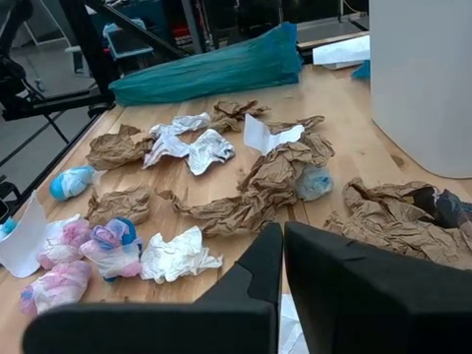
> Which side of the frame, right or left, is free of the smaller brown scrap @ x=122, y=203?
right
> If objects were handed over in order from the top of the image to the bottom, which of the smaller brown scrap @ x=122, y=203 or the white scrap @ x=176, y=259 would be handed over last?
the white scrap
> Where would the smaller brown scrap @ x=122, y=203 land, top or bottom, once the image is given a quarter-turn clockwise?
top
